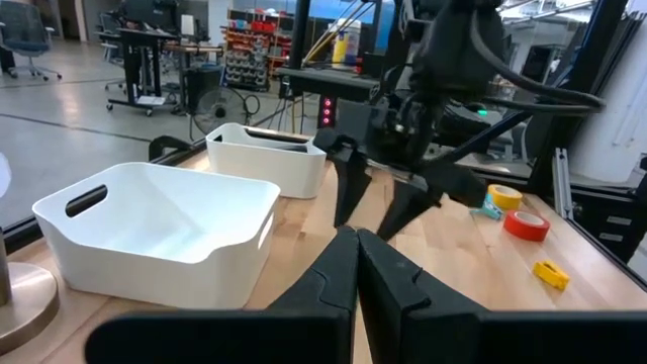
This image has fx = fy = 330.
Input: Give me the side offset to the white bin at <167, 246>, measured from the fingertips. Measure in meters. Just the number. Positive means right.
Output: -0.194
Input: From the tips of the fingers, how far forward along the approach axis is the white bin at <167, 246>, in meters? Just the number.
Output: 0.230
